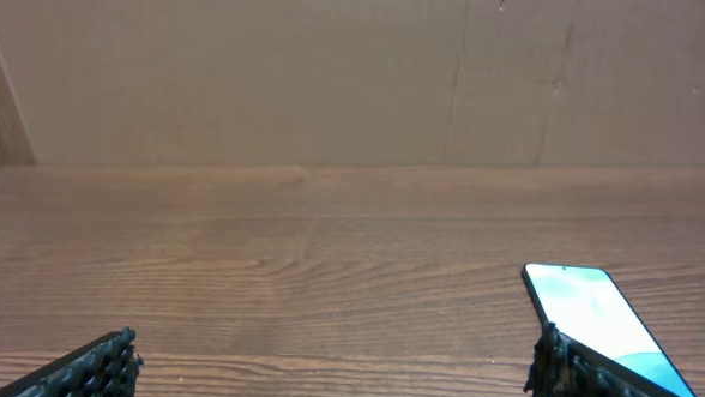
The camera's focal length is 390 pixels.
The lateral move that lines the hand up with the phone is 223mm to the right.
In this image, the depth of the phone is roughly 334mm.
